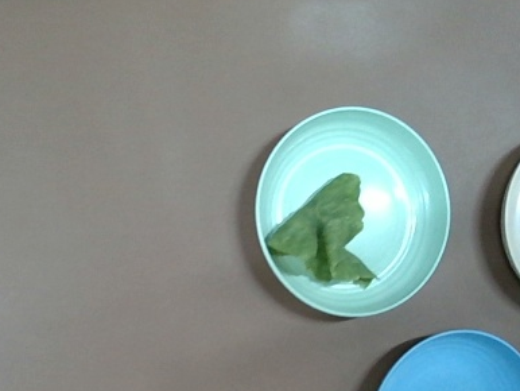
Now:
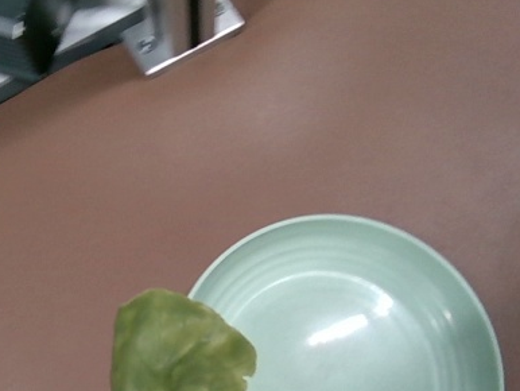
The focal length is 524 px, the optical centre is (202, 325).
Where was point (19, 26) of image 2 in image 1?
out of view
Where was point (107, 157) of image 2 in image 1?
[251, 15]
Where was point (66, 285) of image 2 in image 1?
[200, 99]
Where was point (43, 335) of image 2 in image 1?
[177, 128]
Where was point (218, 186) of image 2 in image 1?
[318, 67]
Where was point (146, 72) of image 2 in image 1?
out of view
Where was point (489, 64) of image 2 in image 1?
[514, 48]
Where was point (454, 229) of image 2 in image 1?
[449, 153]
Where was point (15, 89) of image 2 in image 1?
out of view
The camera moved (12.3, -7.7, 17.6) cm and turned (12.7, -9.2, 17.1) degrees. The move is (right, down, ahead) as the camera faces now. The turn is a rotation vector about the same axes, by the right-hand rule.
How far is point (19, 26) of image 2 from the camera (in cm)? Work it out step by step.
Match in image 1: out of view, so can't triangulate
Depth ~ 33.3 cm
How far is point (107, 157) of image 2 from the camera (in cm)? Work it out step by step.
Match in image 1: (251, 15)
Lens distortion: small
Corrected for the turn = (251, 15) rotated by (-12.7, 9.2, -17.1) degrees = (257, 139)
Shift in x = 257 - 107 = 150 px
Pixels from centre = 257 - 202 = 55 px
Depth = (focal length * move right - pixels from centre * move ahead) / shift = (524 * 12.3 - 55 * 17.6) / 150 = (6445.2 - 968) / 150 = 5477.2 / 150 = 36.5 cm
